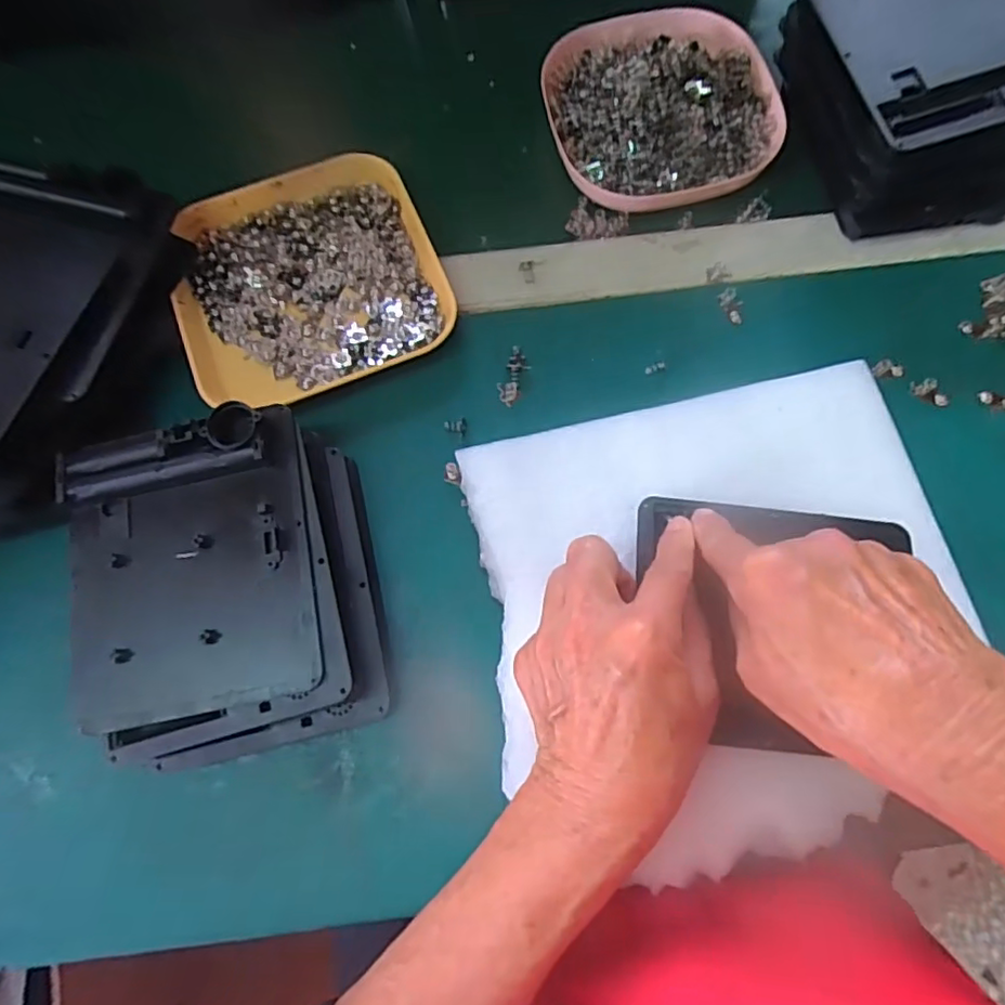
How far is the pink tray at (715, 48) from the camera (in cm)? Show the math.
Endpoints: (545, 112), (786, 112)
Physical size: about 14.7 cm
Size in the image = 786 - 545 = 241 px
Focal length: about 660 px
Depth = focal length * physical size / size in the image = 660 * 14.7 / 241 = 40.3 cm
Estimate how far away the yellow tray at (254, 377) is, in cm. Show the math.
Endpoints: (176, 324), (430, 239)
Physical size: about 15.3 cm
Size in the image = sqrt((430 - 176)^2 + (324 - 239)^2) = 268 px
Depth = focal length * physical size / size in the image = 660 * 15.3 / 268 = 37.7 cm
